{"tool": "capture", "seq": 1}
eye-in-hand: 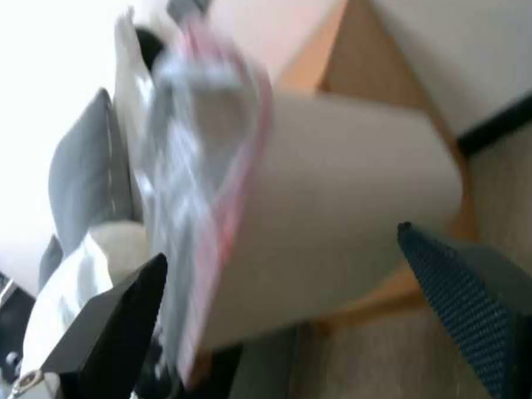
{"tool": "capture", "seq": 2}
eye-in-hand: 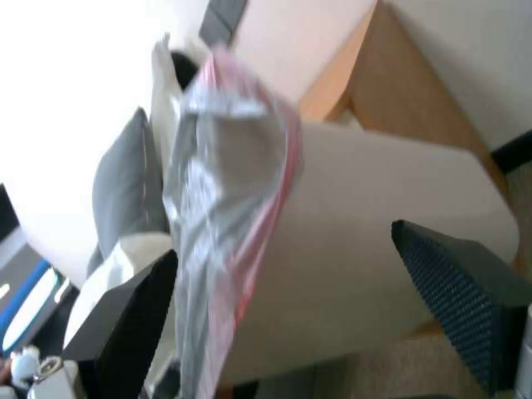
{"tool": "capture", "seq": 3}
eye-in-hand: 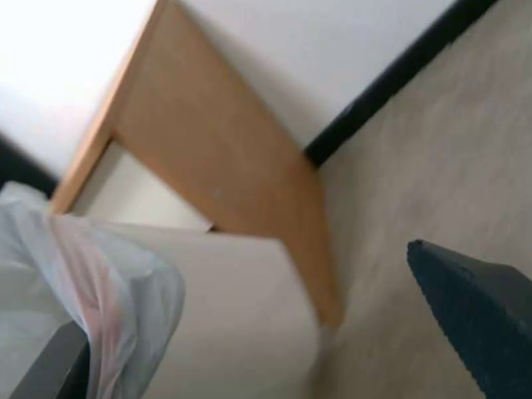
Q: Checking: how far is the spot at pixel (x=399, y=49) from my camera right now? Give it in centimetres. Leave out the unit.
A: 64.5
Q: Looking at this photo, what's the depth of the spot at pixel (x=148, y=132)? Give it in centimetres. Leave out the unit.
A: 41.2
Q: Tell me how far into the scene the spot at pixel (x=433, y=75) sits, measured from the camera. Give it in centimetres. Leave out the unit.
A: 66.5
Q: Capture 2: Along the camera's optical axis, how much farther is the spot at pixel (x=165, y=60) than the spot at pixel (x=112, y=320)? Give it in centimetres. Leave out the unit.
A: 73.8
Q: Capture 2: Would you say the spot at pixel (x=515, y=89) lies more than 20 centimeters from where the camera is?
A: yes
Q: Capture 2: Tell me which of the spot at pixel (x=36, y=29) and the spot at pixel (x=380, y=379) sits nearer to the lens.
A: spot at pixel (x=380, y=379)
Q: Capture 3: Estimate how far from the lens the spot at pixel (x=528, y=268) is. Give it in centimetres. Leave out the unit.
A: 42.0
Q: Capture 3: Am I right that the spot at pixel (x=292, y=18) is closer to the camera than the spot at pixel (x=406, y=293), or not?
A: no
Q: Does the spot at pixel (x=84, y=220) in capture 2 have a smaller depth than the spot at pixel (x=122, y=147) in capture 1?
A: no
